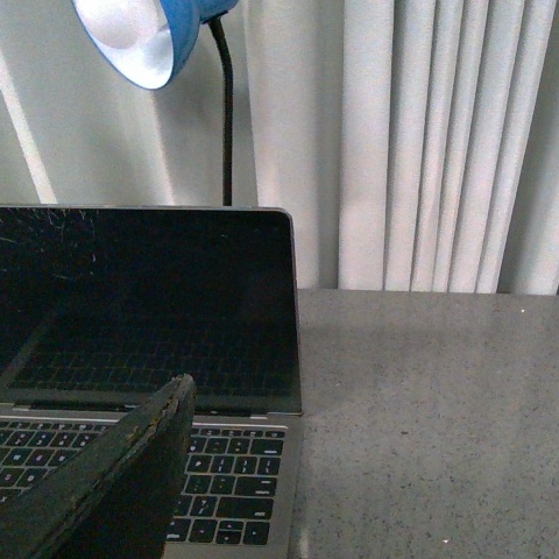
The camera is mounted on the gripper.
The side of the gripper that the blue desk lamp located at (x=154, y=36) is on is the left.
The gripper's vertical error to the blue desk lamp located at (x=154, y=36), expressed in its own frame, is 0.058 m up.
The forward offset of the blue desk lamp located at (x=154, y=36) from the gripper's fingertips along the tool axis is 0.331 m.
